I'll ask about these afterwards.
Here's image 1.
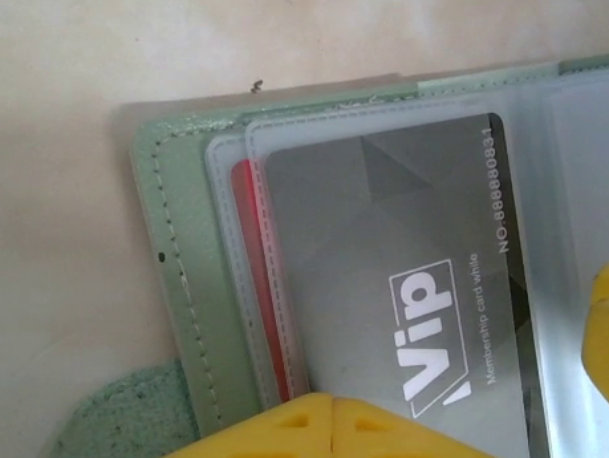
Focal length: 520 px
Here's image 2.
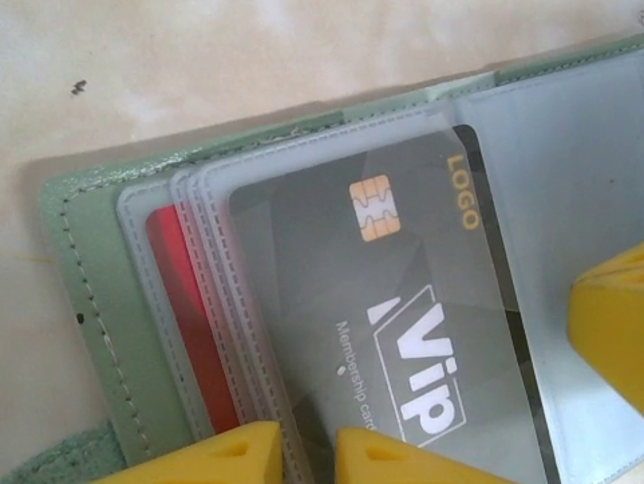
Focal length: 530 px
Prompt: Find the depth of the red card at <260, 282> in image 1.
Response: 94 mm.

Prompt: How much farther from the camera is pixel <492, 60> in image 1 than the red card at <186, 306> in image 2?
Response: 31 mm.

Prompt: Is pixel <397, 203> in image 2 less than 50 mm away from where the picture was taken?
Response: Nope.

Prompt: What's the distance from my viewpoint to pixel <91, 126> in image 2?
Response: 89 mm.

